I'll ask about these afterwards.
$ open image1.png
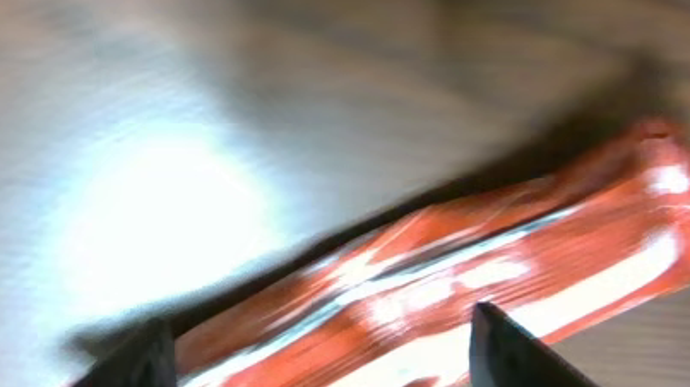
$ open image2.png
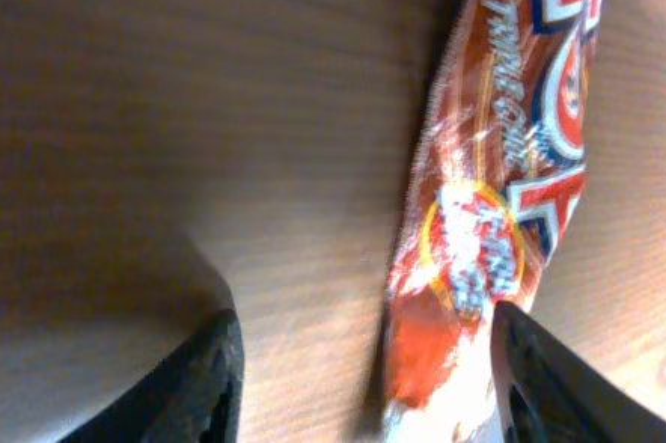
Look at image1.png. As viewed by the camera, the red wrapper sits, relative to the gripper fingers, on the right.
